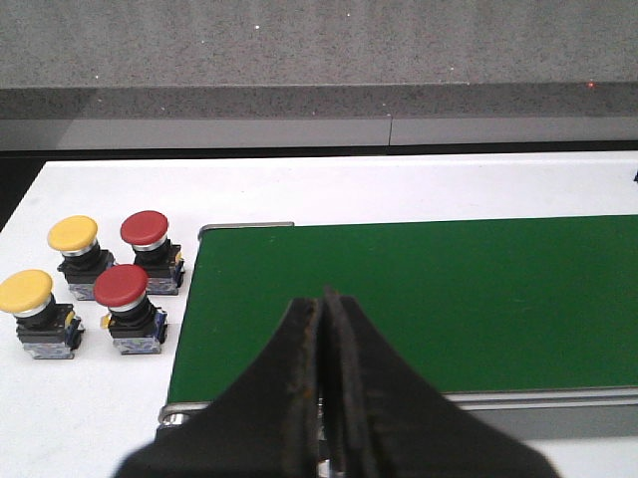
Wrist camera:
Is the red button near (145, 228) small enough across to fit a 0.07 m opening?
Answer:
yes
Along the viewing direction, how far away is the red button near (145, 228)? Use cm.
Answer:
Estimated at 39.6 cm.
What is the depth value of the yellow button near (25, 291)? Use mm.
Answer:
I'd say 351 mm.
